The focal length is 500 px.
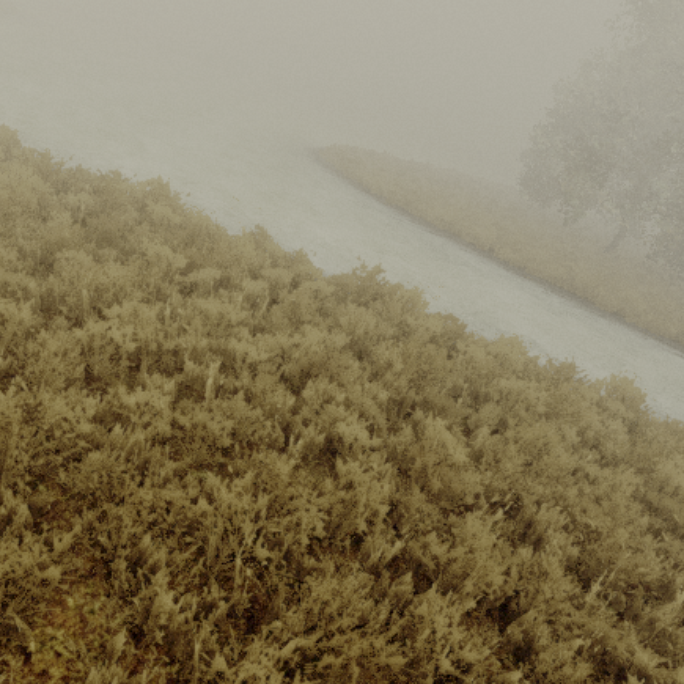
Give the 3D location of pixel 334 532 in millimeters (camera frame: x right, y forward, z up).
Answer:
(-90, 4195, -1520)

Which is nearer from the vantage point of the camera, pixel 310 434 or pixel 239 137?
pixel 310 434

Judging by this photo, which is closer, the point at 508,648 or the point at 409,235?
the point at 508,648

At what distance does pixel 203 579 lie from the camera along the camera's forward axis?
11.3 ft

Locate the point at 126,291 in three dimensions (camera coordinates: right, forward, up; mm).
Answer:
(-2491, 5539, 589)

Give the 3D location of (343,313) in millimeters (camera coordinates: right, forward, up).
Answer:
(-14, 7259, 432)

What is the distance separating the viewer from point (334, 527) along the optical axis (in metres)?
4.16

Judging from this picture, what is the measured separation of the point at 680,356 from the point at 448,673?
14.4m

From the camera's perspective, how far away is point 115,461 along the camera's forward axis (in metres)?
3.83

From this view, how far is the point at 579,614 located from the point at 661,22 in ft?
99.5

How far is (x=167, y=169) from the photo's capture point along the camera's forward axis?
13164mm

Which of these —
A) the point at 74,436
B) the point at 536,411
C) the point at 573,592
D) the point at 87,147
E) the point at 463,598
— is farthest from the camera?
the point at 87,147

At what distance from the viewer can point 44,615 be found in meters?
2.86

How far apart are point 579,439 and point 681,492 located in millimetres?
1126

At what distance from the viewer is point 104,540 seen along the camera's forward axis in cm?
303

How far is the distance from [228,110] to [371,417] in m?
29.7

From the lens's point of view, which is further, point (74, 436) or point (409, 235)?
point (409, 235)

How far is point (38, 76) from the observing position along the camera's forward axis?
18.4 m

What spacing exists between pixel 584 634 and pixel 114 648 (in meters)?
3.35

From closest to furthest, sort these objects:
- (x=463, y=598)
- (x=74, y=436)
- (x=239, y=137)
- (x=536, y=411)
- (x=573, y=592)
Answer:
(x=74, y=436)
(x=463, y=598)
(x=573, y=592)
(x=536, y=411)
(x=239, y=137)

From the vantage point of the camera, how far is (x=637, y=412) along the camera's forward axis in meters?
8.49

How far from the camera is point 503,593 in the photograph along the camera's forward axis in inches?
159
